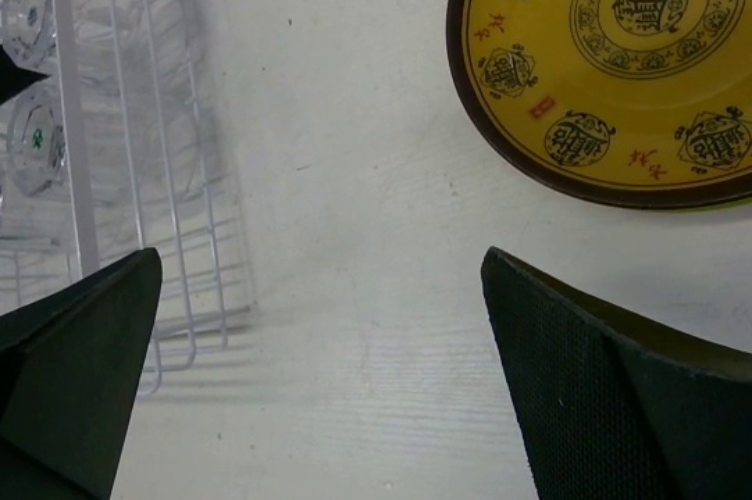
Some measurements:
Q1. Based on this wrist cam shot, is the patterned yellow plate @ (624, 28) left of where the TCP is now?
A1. No

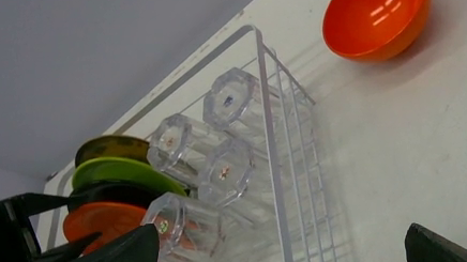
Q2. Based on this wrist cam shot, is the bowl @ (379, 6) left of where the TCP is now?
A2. No

